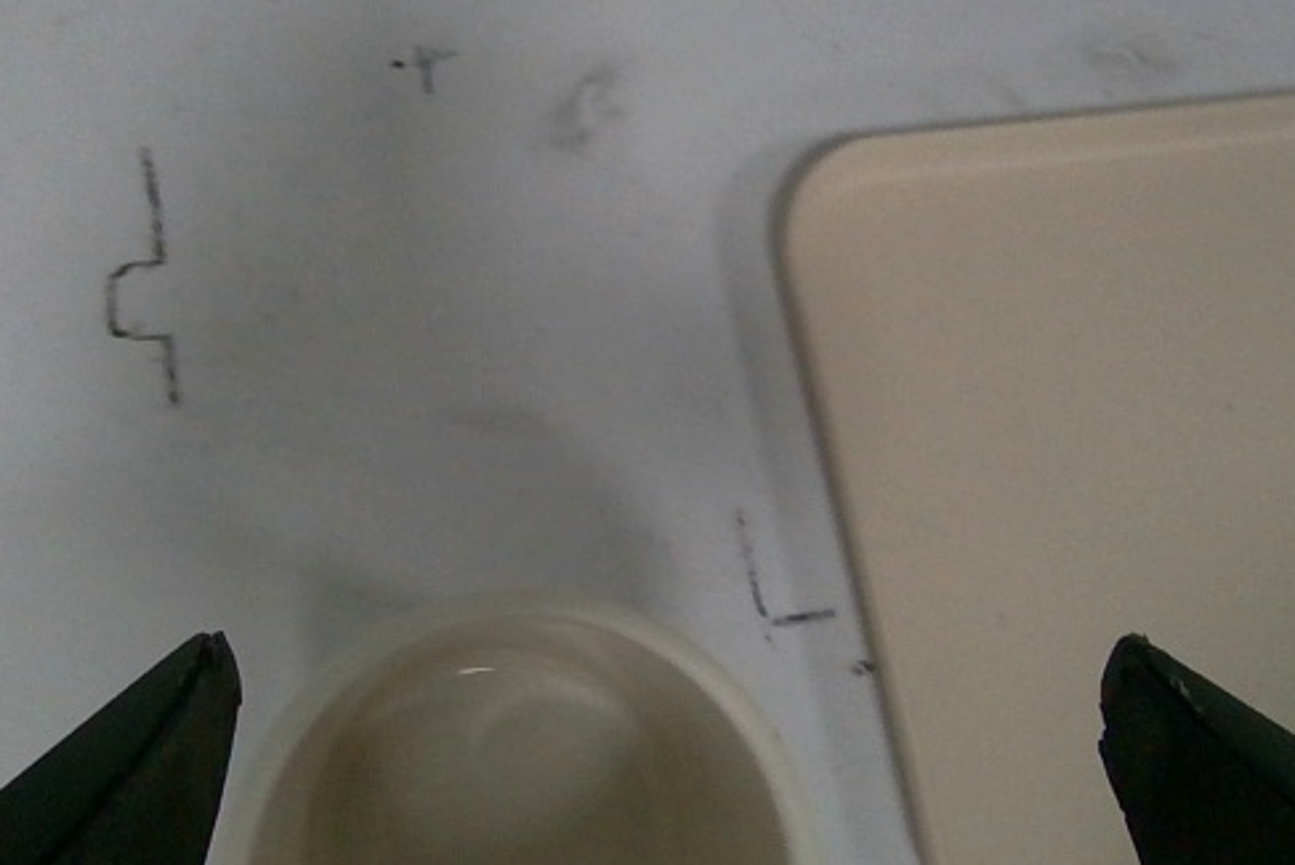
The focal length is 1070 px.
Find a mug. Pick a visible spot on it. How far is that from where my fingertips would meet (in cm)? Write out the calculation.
Where the fingertips would meet: pixel (646, 643), depth ~ 10.2 cm
Mug: pixel (530, 834), depth ~ 24.1 cm
Forward = object depth - fingertip depth = 24.1 - 10.2 = 13.9 cm
Right of the fingertips ~ -1.4 cm
Down from the fingertips ~ 7.3 cm
Total distance = sqrt(forward**2 + right**2 + down**2) = sqrt(13.9**2 + (-1.4)**2 + 7.3**2) = 15.8 cm
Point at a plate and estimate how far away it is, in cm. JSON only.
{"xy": [1139, 515], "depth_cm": 27.9}
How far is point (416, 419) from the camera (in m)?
0.263
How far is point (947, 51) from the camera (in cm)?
31.2
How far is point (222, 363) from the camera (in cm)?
26.1
